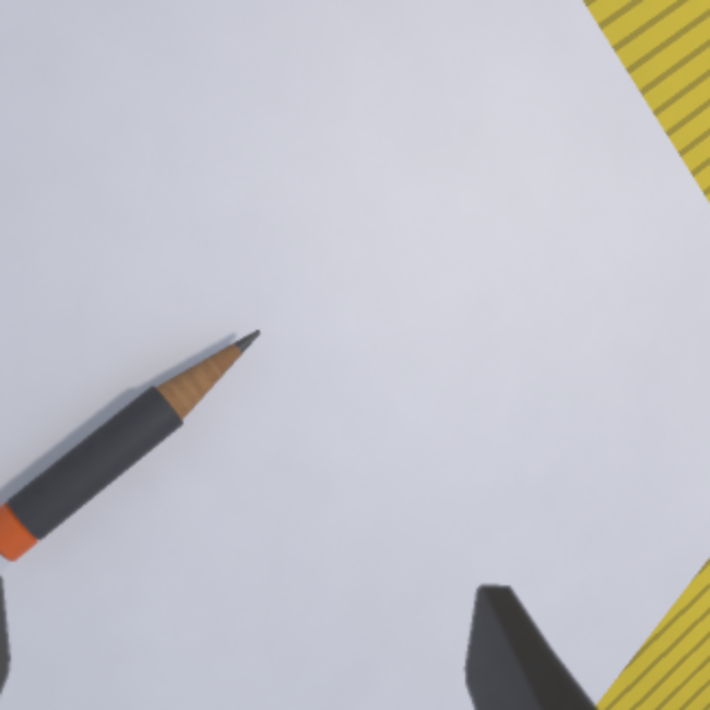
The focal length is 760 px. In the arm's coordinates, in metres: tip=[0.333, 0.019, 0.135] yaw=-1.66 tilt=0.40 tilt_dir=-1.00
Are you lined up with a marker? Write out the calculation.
Marker: at (103, 455)
Where the gripper would land: (109, 451)
Offset right in the picture ≈ -0.001 m
Offset up in the picture ≈ -0.001 m
Picture right, in the arm's axes = (cos(yaw), sin(yaw)) = (cos(-1.66), sin(-1.66)) = (-0.089, -0.996)
Picture up, in the arm's axes = (-sin(yaw), cos(yaw)) = (0.996, -0.089)
Move = offset right × picture right + offset up × picture up = -0.001 × (-0.089, -0.996) + (-0.001) × (0.996, -0.089) = (-0.001, 0.001) m
Goal = tip + move = (0.333, 0.019) + (-0.001, 0.001) = (0.332, 0.020) m
Distance to move = √((-0.001)² + 0.001²) = 0.001 m
Lined up (within 0.02 m)? 0.001 < 0.02, so yes
